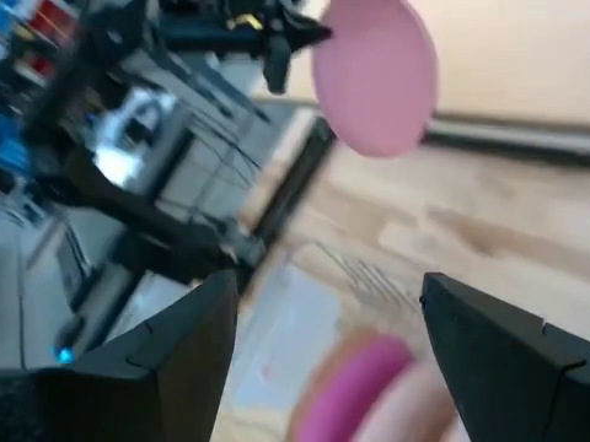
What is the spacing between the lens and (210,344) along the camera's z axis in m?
0.081

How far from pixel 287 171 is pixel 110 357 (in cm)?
85.1

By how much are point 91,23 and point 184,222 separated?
363mm

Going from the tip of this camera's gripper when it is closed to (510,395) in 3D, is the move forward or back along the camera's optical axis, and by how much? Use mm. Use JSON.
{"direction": "back", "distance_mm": 39}

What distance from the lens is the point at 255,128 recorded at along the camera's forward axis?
280.7cm

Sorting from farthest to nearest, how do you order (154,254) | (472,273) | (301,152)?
(154,254), (301,152), (472,273)

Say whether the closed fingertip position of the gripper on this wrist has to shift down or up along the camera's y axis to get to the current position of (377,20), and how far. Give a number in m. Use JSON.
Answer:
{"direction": "up", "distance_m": 0.249}

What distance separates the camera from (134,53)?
1.466 feet

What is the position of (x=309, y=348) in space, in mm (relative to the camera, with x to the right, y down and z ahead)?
(19, 172, 537)

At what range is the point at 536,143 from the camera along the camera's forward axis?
534mm

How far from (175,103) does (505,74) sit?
84.7 centimetres

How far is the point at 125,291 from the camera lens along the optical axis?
1042 mm

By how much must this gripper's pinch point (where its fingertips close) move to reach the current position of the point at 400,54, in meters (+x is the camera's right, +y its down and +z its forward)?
(0.108, -0.209, 0.344)

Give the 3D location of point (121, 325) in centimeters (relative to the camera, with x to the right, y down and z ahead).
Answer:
(-46.6, 28.2, 106.4)

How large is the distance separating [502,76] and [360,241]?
1.158 feet

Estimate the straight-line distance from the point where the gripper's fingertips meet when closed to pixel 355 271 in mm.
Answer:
551

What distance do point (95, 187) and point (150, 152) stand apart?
524 millimetres

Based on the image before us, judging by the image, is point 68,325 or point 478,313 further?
point 68,325

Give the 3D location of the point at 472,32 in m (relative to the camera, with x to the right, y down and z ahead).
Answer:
(0.329, -0.350, 0.734)

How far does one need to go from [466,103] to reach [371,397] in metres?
0.522

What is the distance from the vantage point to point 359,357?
0.382 m

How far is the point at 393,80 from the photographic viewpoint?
466mm

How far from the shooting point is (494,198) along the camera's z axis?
0.546m

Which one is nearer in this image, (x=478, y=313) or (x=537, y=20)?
(x=478, y=313)

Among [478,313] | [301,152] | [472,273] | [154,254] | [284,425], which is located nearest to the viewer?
[478,313]

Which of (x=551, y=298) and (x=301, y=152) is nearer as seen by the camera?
(x=551, y=298)

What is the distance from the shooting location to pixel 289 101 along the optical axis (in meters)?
1.116
